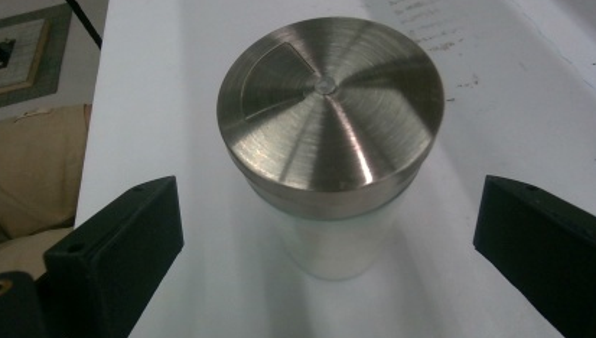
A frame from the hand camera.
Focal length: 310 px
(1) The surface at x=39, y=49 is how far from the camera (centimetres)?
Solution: 137.7 centimetres.
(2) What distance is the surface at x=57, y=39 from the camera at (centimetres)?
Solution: 143.6 centimetres.
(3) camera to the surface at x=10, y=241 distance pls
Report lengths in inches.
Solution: 15.5 inches.
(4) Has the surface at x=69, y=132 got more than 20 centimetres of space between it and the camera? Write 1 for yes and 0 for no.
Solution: 1
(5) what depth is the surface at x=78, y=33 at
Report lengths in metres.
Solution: 1.441 metres.
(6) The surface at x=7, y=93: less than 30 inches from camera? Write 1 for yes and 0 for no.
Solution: 0
